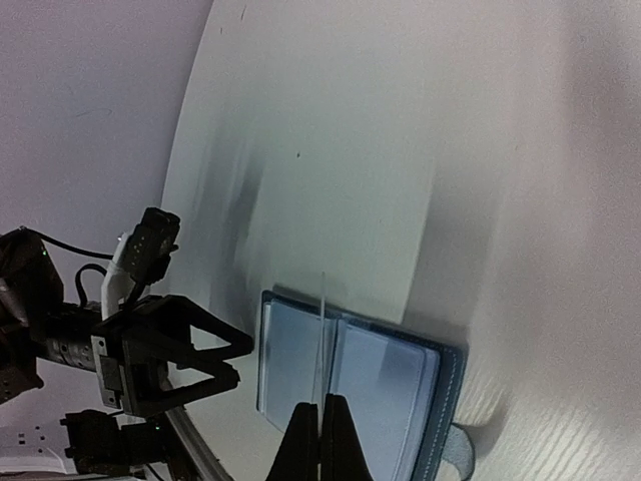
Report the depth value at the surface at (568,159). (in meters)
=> 0.114 m
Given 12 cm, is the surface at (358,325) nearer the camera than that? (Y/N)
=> N
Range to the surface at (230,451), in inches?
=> 12.2 in
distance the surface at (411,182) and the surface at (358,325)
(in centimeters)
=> 8.4 cm
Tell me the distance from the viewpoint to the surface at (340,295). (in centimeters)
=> 21.1 cm
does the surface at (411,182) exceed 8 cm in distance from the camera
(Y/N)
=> Y
